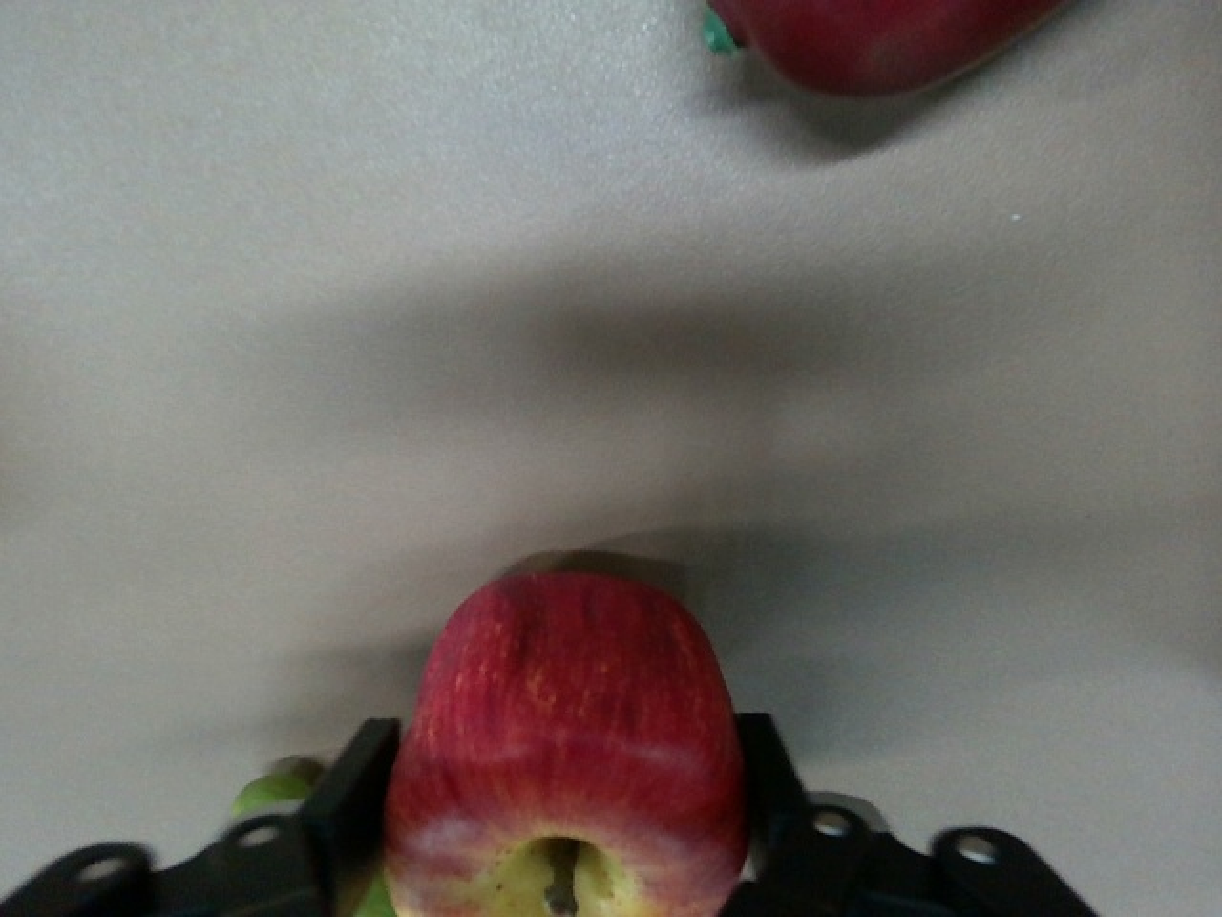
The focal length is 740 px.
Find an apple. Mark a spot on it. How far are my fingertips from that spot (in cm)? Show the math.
Where the fingertips would meet: pixel (570, 746), depth ≈ 16.4 cm
Apple: pixel (566, 782), depth ≈ 11.5 cm
Forward = object depth - fingertip depth = 11.5 - 16.4 = -4.9 cm
Right of the fingertips ≈ 0.2 cm
Down from the fingertips ≈ -1.3 cm
Distance = sqrt(forward^2 + right^2 + down^2) = sqrt((-4.9)^2 + 0.2^2 + (-1.3)^2) = 5.1 cm
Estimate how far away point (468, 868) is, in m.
0.121
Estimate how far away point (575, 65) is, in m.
0.127
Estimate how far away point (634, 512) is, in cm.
15.9
